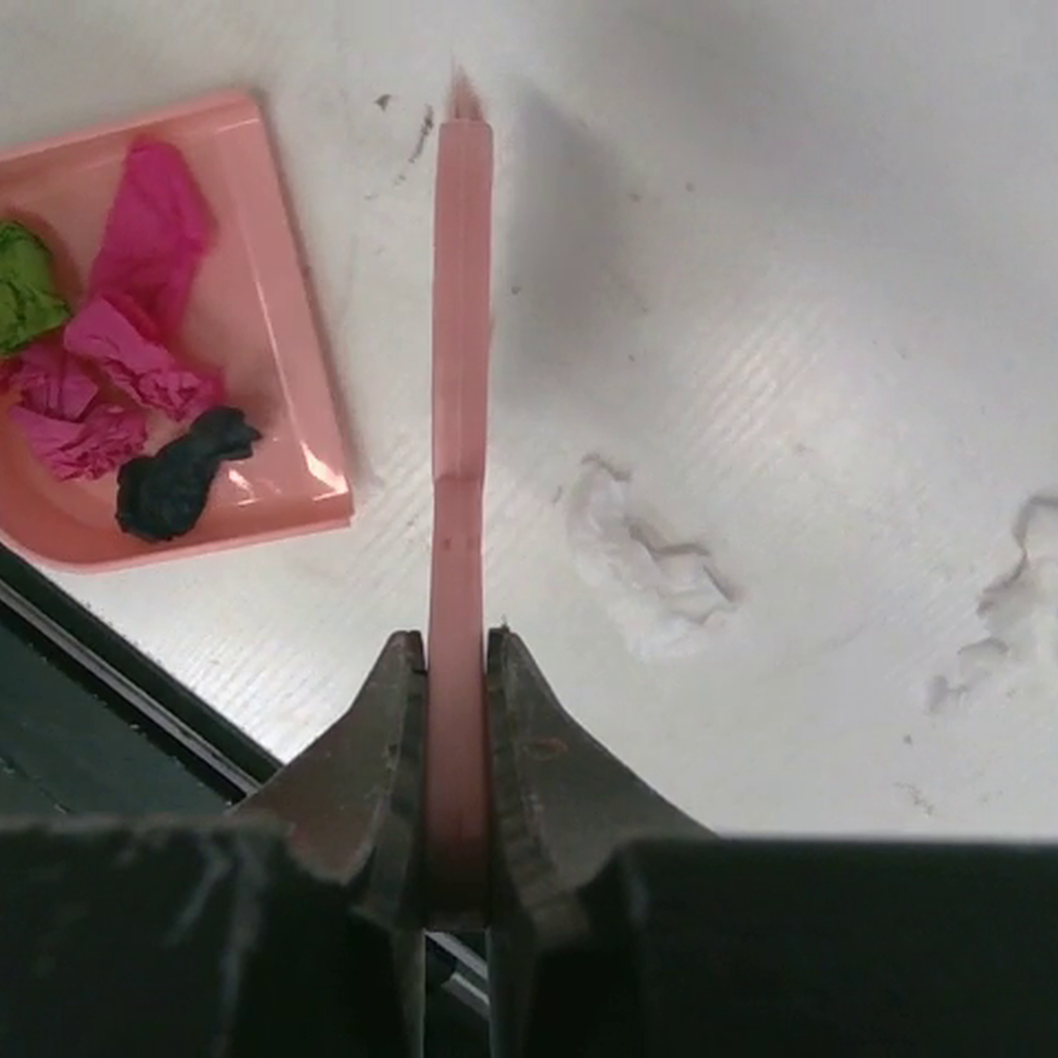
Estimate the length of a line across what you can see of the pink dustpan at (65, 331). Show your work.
Real size ≈ 14.8 cm
Opposite edges: (19, 148), (125, 564)
Size in the image = √((125 − 19)² + (564 − 148)²) = 429 px
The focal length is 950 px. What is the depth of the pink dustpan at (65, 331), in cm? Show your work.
Distance from the camera = focal length × real size ÷ size in the image = 950 × 14.8 ÷ 429 = 32.8 cm
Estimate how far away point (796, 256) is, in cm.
29.4
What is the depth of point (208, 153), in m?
0.319
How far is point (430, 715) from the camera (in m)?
0.105
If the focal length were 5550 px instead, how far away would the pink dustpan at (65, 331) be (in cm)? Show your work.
Distance from the camera = focal length × real size ÷ size in the image = 5550 × 14.8 ÷ 429 = 191.5 cm
